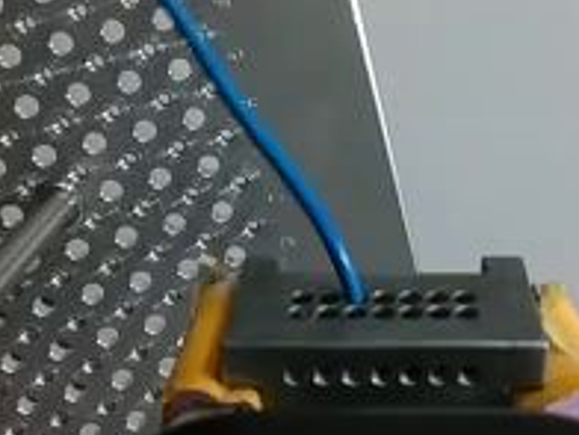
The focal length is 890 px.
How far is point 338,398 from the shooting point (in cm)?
11.2

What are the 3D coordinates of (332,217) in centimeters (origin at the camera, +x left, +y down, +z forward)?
(-1.8, 0.0, 37.0)

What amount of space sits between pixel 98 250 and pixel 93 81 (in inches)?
2.71

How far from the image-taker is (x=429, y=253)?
40.4 centimetres

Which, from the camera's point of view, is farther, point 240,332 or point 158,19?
point 158,19

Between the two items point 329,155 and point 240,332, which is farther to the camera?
point 329,155

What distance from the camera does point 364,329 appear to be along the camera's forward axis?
11.1 centimetres

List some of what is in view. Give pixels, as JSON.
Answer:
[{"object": "blue cable", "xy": [225, 93]}]

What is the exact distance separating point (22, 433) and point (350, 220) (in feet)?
0.548

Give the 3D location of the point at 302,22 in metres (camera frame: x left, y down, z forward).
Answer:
(-0.005, -0.077, 0.347)

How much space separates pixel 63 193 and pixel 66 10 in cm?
7.0

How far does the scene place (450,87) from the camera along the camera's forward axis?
381 millimetres

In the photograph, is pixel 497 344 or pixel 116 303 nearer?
pixel 497 344

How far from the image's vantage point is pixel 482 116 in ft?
1.261

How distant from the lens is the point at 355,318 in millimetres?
115

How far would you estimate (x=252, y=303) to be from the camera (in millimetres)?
119

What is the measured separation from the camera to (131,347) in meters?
0.384

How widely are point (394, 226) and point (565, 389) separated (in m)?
0.264
